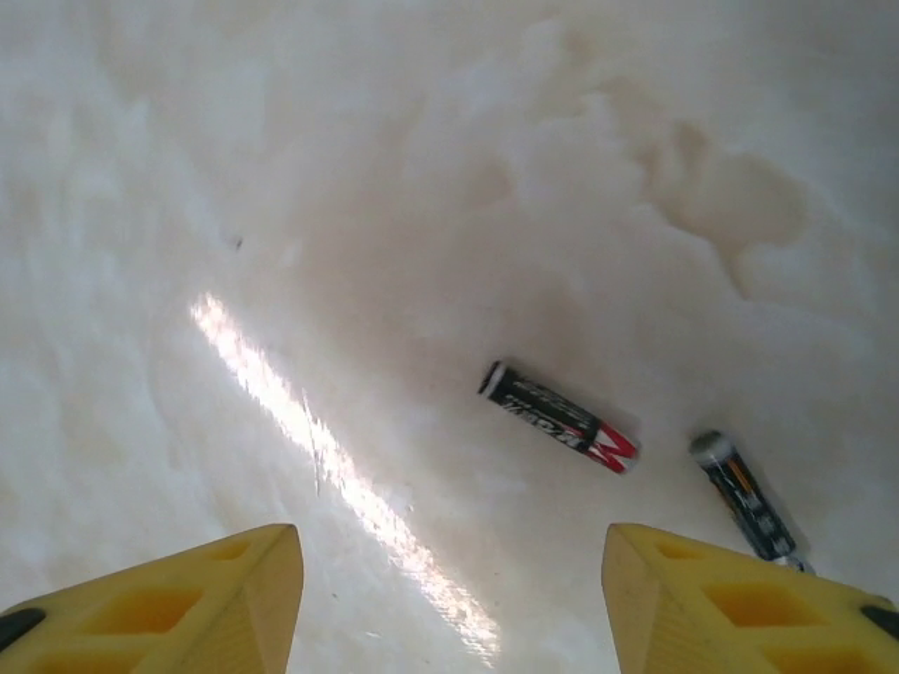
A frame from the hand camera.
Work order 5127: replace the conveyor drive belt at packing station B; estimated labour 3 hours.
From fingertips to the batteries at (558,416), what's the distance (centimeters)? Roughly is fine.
5

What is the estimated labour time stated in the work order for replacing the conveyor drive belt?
The estimated labour time is 3 hours.

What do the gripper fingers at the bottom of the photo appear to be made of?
They appear to be made of yellow plastic.

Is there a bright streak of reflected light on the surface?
Yes, there is.

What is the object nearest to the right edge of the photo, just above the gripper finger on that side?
It is a cylindrical battery with a dark wrapper.

